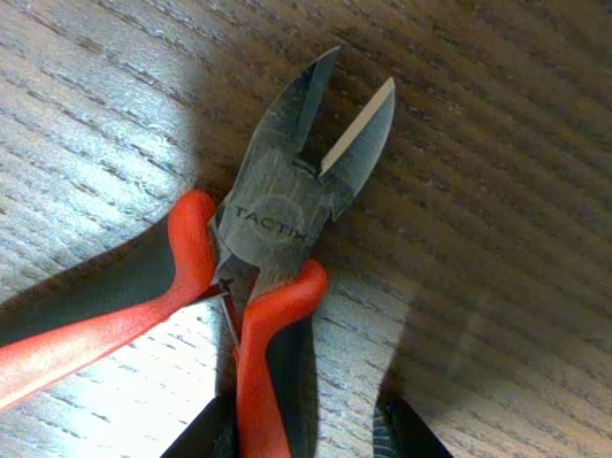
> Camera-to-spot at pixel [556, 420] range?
~9.4 cm.
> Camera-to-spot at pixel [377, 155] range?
~7.1 cm.
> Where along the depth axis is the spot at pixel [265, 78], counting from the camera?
~7.0 cm.
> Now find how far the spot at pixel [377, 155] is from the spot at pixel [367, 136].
~0.3 cm.
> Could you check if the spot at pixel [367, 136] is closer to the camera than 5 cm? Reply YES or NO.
NO.
